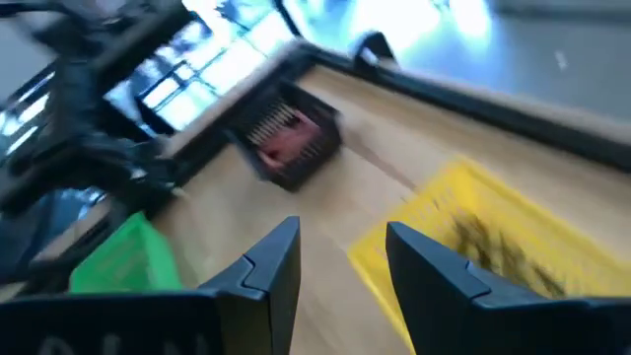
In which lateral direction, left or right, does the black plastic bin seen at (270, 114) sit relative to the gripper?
Left, I think.
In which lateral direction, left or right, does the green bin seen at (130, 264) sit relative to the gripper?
Left, I think.
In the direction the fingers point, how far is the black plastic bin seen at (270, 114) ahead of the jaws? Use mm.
About 388 millimetres, forward only.
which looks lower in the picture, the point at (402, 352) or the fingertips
In the picture, the point at (402, 352) appears lower than the fingertips.
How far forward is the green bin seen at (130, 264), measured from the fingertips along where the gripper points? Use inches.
Looks like 10.6 inches.
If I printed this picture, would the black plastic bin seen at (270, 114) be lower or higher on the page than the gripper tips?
In the picture, the black plastic bin seen at (270, 114) appears higher than the gripper tips.
